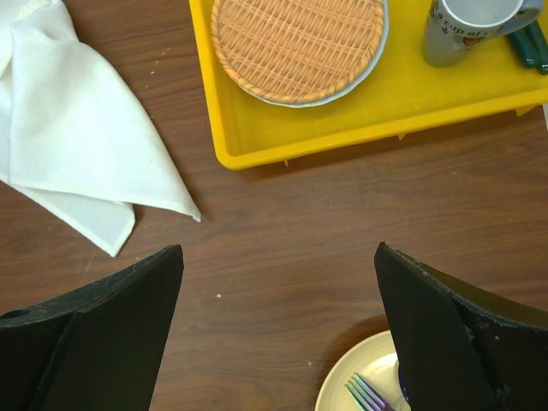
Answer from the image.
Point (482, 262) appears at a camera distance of 35 centimeters.
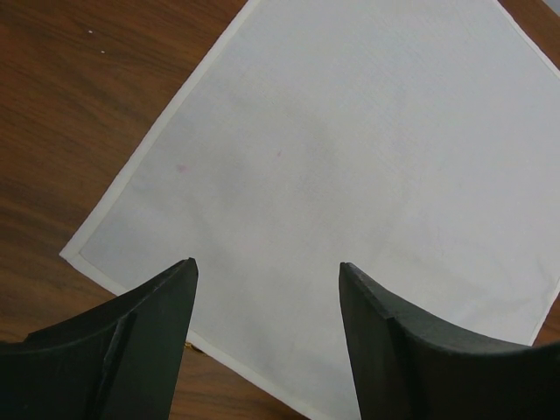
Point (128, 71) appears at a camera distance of 27 centimeters.
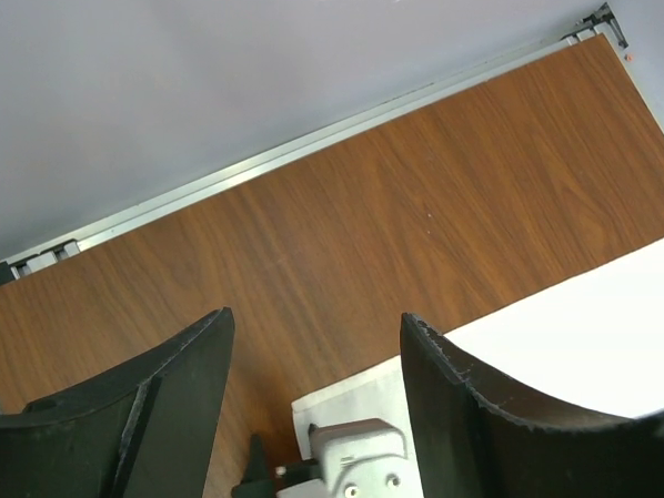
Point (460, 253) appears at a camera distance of 41 centimeters.
